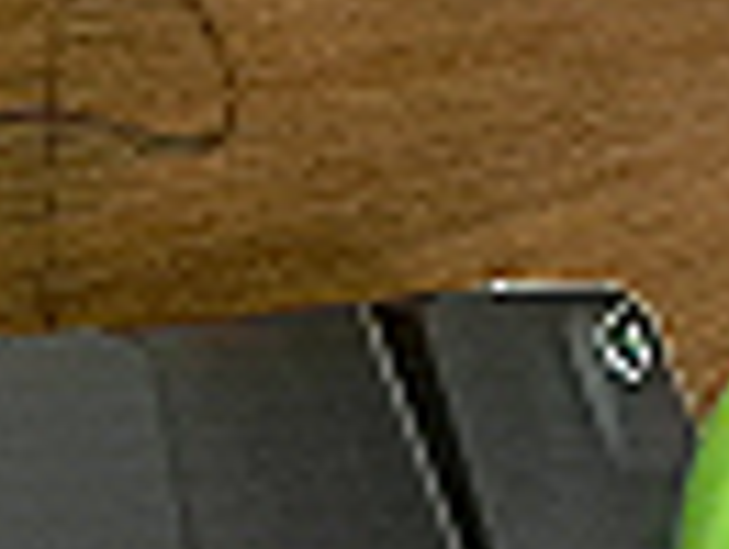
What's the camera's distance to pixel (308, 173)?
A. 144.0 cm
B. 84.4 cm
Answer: B. 84.4 cm
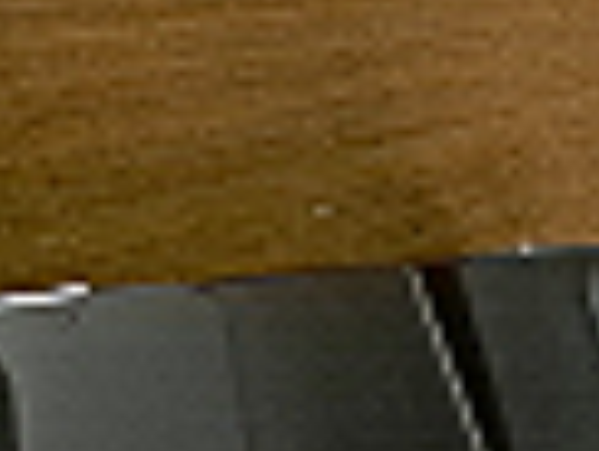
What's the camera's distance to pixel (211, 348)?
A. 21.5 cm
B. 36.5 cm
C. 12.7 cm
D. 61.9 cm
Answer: D. 61.9 cm
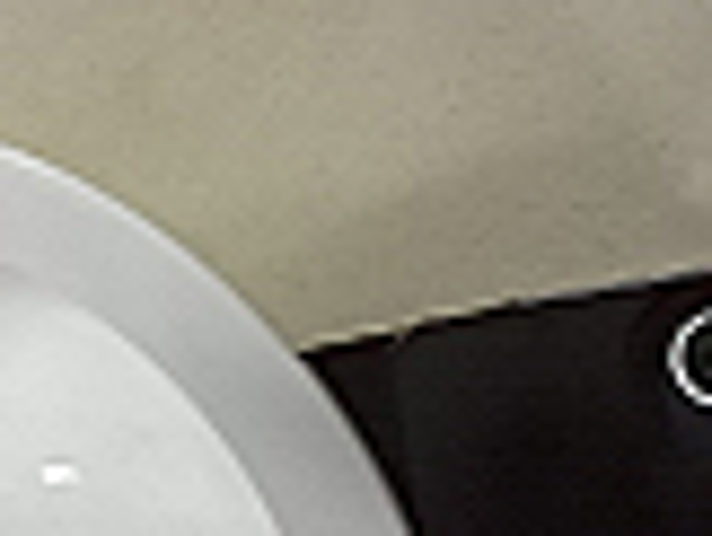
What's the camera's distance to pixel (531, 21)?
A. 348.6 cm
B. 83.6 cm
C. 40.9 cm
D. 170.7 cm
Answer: B. 83.6 cm
